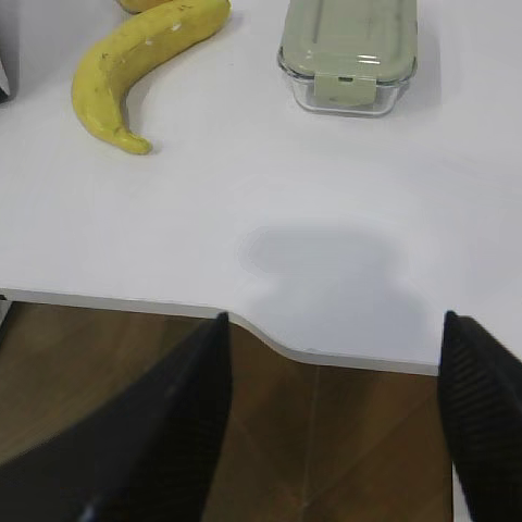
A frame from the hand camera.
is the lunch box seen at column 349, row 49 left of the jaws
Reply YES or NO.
NO.

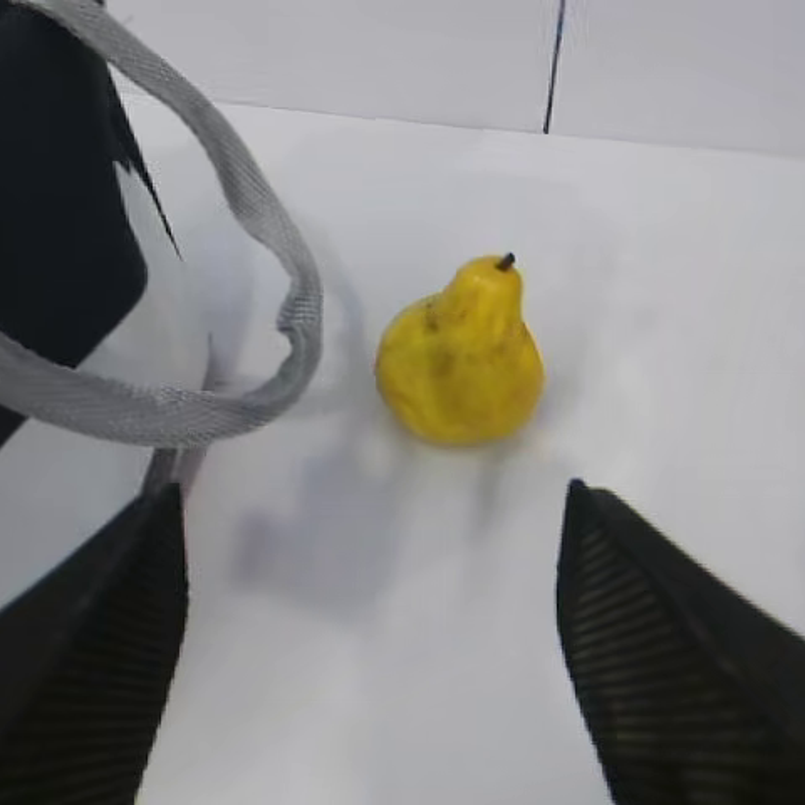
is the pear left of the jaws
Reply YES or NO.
NO.

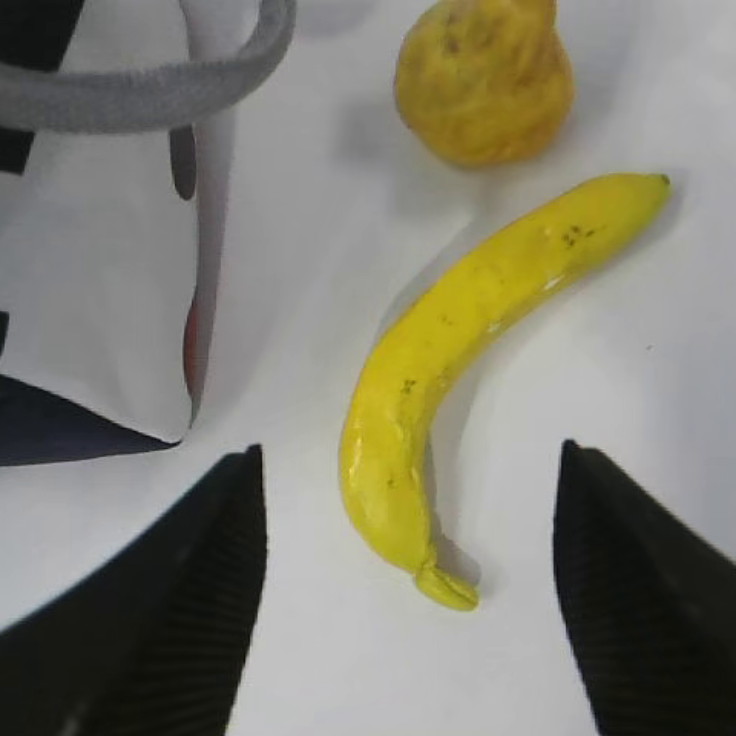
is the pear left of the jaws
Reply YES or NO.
NO.

